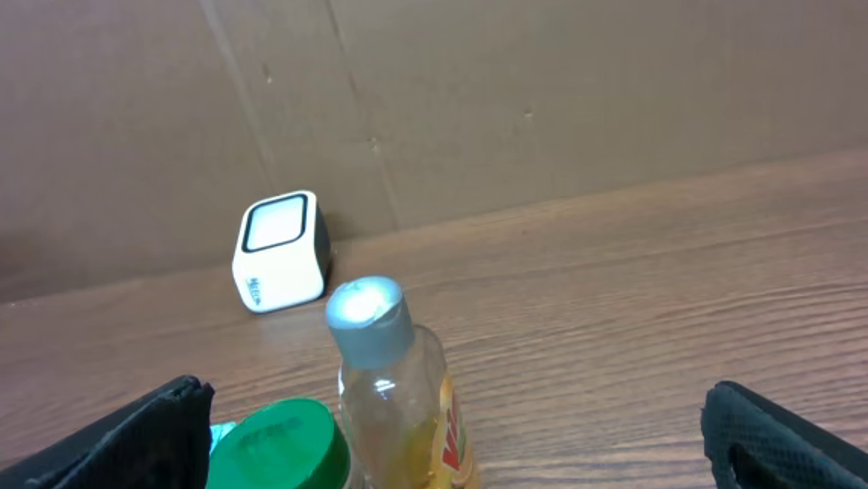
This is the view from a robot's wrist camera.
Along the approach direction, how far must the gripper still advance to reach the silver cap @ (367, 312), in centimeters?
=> About 8.2cm.
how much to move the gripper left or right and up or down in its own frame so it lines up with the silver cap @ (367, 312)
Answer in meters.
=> 0.038m to the left, 0.035m down.
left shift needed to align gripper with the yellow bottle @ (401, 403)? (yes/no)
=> Yes.
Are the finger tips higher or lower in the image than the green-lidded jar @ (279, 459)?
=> Higher.
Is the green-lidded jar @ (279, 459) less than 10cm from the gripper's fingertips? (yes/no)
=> No.
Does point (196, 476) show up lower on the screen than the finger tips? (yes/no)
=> Yes.
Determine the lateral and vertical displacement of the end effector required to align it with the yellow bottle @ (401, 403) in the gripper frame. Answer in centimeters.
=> 2.7cm to the left, 7.3cm down.
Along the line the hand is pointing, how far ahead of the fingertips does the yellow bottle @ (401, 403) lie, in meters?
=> About 0.075m.
